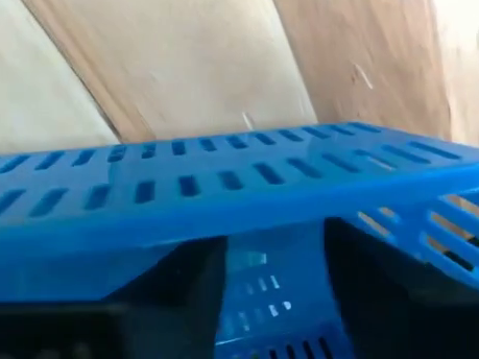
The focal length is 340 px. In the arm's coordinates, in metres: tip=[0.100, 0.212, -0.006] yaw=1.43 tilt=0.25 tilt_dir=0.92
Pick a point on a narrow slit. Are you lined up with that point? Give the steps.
Narrow slit: at (1, 206)
Spot straight below the gripper: (272, 212)
Error right in the image ~ -0.060 m
Error up in the image ~ 0.035 m
Image right, in the arm's axes = (cos(yaw), sin(yaw)) = (cos(1.43), sin(1.43)) = (0.140, 0.990)
Image up, in the arm's axes = (-sin(yaw), cos(yaw)) = (-0.990, 0.140)
Move = error right * image right + error up * image up = -0.060 * (0.140, 0.990) + 0.035 * (-0.990, 0.140) = (-0.043, -0.054) m
Goal = tip + move = (0.100, 0.212) + (-0.043, -0.054) = (0.057, 0.158) m
Distance to move = sqrt((-0.043)**2 + (-0.054)**2) = 0.069 m
Lined up (within 0.02 m)? 0.069 >= 0.02, so no
